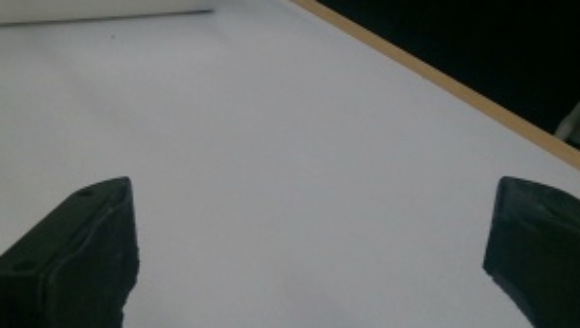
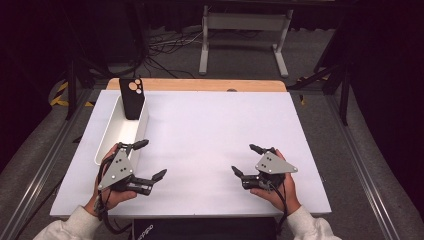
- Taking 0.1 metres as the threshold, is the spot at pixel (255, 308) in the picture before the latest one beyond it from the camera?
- Yes
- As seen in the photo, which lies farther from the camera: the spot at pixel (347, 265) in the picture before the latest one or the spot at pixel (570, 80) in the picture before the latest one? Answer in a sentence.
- Of the spot at pixel (347, 265) in the picture before the latest one and the spot at pixel (570, 80) in the picture before the latest one, the camera is farther from the spot at pixel (570, 80) in the picture before the latest one.
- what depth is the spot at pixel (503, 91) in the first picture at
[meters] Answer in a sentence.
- The depth of the spot at pixel (503, 91) in the first picture is 1.68 metres.
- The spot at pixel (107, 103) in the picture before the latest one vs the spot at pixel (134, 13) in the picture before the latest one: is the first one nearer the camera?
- Yes
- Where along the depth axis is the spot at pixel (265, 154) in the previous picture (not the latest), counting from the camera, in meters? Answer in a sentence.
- The range from the camera to the spot at pixel (265, 154) in the previous picture (not the latest) is 0.29 metres.
